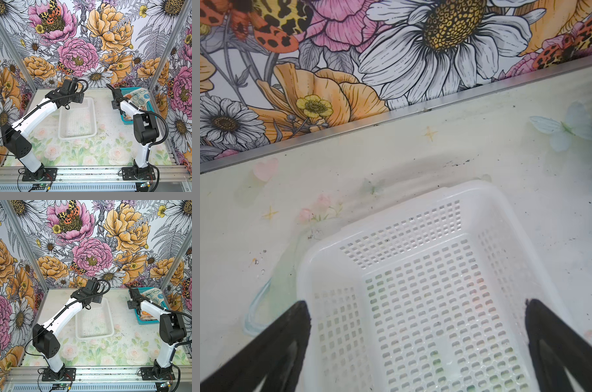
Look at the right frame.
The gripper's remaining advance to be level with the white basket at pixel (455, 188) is 7.4 inches.
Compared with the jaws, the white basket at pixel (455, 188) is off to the right.
